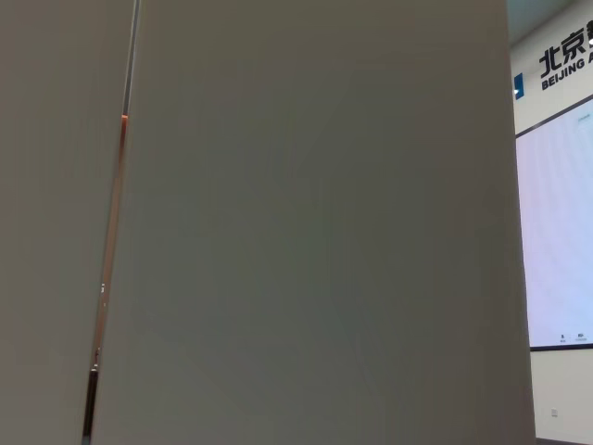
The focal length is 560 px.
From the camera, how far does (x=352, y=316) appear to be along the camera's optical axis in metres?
0.502

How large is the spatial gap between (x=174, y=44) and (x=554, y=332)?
541.8 cm

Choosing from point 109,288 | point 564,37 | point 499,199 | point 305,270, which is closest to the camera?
point 109,288

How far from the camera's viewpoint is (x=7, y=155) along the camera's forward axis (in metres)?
0.419

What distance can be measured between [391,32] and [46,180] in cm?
36.3

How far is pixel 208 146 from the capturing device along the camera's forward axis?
48.1cm

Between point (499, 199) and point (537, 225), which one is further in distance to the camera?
point (537, 225)

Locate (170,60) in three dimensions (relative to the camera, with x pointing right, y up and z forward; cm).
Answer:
(-11.3, 13.9, 48.1)

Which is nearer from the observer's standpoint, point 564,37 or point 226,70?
point 226,70

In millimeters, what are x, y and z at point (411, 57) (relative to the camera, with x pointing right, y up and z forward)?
(113, 173, 586)

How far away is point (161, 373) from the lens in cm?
42.8

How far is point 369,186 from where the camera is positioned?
536 mm

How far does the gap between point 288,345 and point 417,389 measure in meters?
0.131

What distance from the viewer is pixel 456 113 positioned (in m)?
0.594

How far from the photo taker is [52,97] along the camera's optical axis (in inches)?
17.26

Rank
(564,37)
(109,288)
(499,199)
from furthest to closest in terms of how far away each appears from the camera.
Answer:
(564,37)
(499,199)
(109,288)

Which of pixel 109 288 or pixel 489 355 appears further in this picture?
pixel 489 355

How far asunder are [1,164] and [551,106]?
5.651 metres

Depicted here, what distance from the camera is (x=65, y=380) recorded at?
40.1cm

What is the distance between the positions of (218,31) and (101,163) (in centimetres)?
16.1

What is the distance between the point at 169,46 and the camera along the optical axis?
48.3cm

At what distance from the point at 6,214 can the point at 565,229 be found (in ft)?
17.488

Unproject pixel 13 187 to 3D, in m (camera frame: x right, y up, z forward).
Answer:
(-0.213, 0.027, 0.416)
